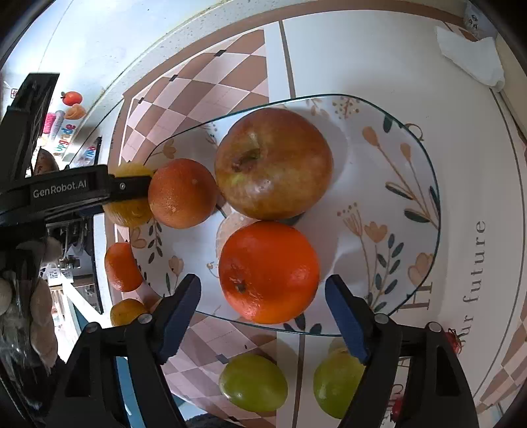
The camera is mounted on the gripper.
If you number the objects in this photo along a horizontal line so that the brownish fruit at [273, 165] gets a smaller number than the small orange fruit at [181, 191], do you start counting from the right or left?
right
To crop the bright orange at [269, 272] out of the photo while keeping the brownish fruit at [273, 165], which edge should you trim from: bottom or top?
bottom
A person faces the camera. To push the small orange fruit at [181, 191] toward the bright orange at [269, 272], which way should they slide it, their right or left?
left
